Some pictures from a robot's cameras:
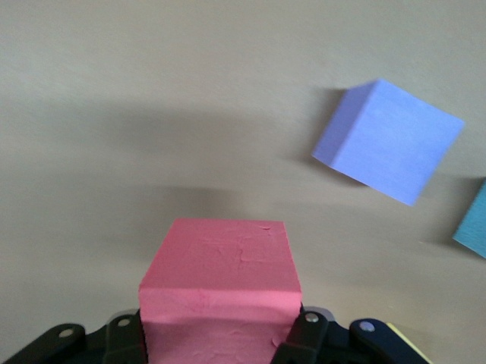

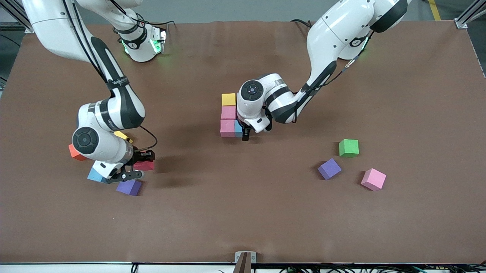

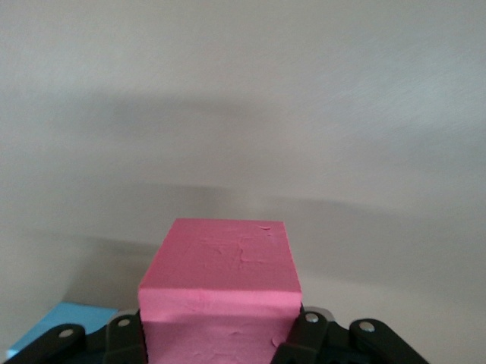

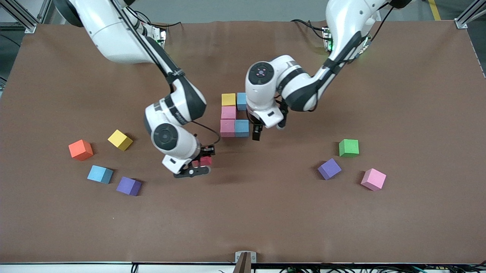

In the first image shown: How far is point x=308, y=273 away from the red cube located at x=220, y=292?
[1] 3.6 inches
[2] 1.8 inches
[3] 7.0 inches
[3]
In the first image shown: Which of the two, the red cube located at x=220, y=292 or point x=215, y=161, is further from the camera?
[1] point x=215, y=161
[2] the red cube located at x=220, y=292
[1]
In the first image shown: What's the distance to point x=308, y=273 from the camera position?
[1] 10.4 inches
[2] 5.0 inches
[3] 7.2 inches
[1]
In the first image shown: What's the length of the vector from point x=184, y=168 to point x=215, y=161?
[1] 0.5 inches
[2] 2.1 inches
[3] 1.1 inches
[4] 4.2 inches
[3]
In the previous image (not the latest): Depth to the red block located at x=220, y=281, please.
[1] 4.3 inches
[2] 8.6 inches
[1]
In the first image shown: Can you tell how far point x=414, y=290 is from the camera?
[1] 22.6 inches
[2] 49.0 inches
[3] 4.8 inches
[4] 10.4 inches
[4]
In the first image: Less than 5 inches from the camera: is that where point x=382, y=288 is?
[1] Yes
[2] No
[2]
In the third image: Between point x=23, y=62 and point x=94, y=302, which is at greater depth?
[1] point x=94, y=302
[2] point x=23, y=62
[1]
